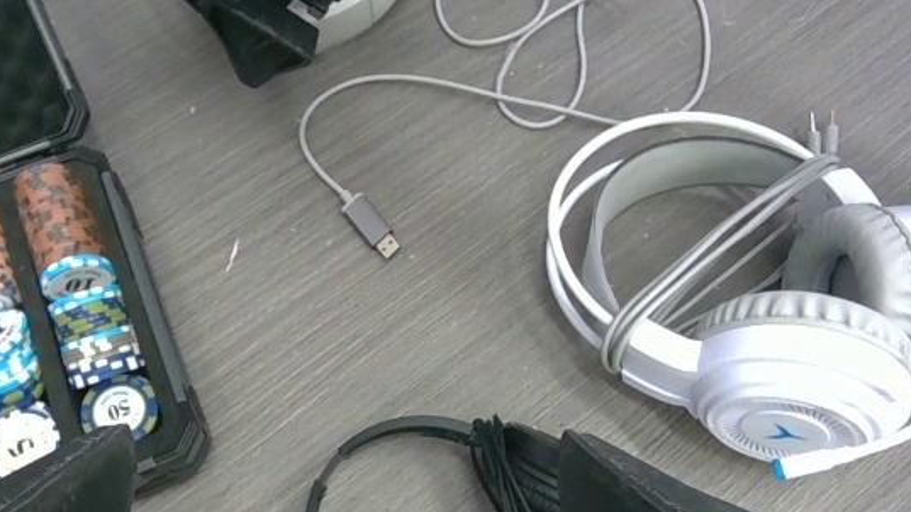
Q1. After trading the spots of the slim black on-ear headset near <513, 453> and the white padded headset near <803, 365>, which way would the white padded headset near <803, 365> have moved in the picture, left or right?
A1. left

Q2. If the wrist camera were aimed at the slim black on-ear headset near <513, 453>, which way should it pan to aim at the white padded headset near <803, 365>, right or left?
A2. right

